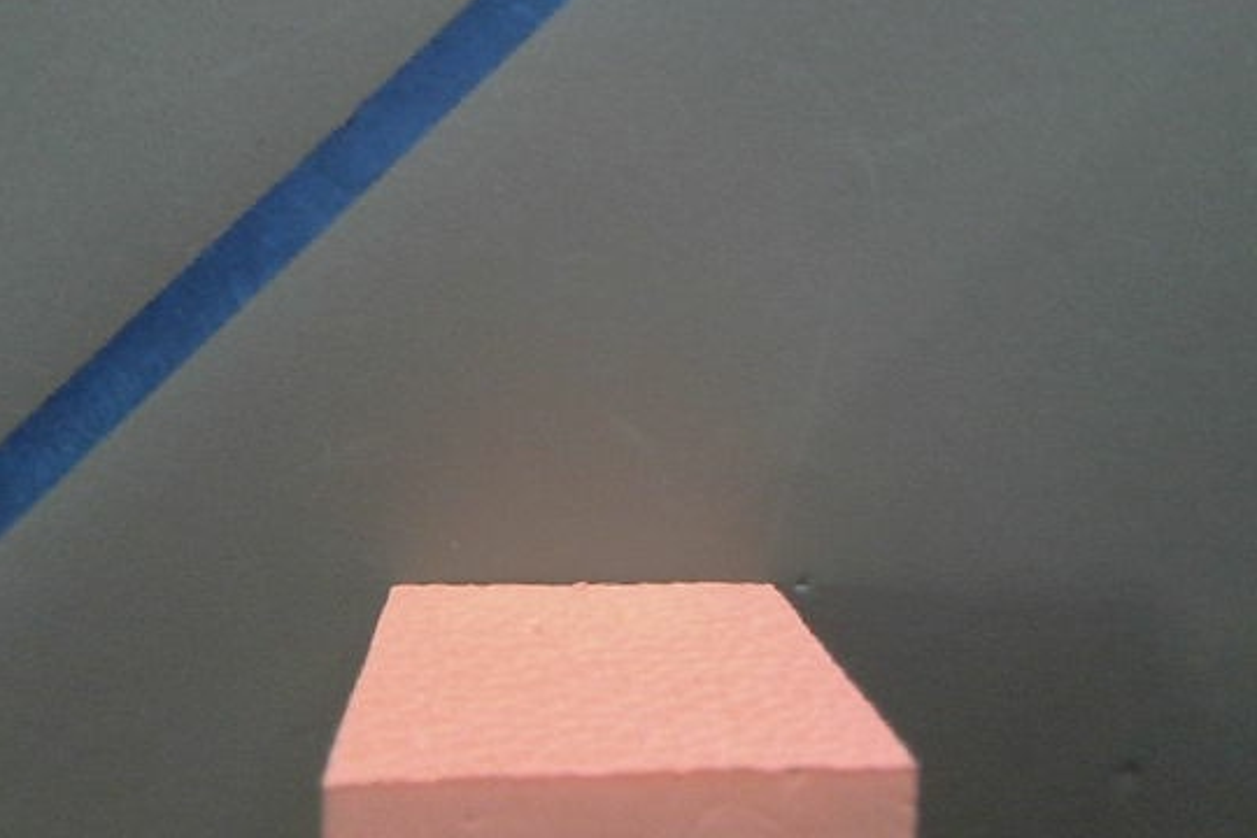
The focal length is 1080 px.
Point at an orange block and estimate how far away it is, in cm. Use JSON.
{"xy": [615, 711], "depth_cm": 12.1}
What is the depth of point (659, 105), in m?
0.165
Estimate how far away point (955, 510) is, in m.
0.172
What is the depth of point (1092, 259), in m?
0.173
